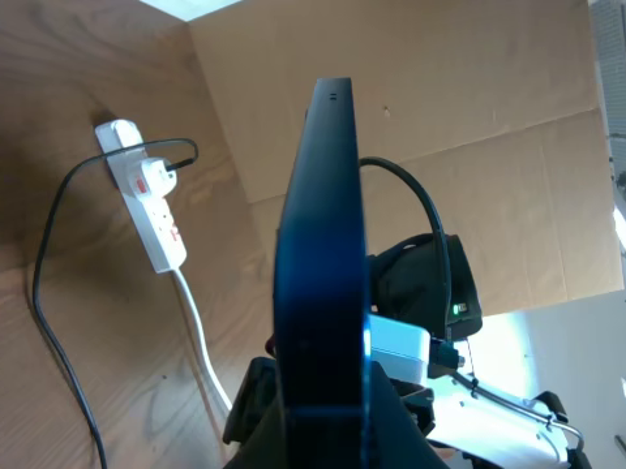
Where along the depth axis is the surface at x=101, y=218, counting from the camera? Roughly 20.3 in
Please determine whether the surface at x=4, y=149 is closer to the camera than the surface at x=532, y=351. Yes
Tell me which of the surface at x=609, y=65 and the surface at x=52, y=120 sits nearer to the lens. The surface at x=52, y=120
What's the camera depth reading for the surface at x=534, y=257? Roughly 35.5 in
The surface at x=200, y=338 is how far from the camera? Roughly 25.1 in
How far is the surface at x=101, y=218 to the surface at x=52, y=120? Roughly 4.6 in
